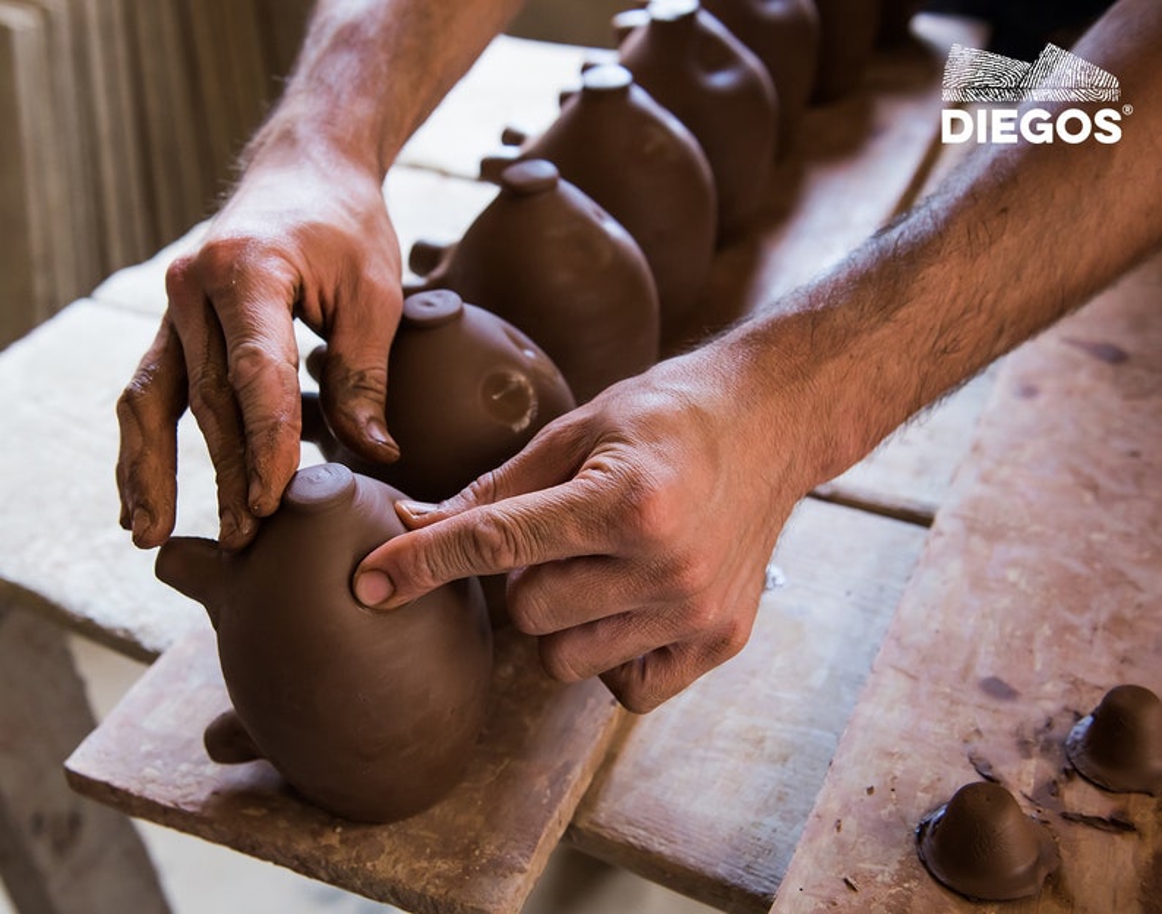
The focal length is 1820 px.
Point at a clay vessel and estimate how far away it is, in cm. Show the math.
Position in the image: (338, 655)
Edges: (259, 529), (432, 801)
Apparent size = √((432 - 259)² + (801 - 529)²) = 322 px
Physical size ≈ 11.0 cm
Depth = focal length × physical size / apparent size = 1820 × 11.0 / 322 = 62.2 cm
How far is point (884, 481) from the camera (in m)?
0.84
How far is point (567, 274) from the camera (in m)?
0.75
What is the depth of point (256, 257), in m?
0.67
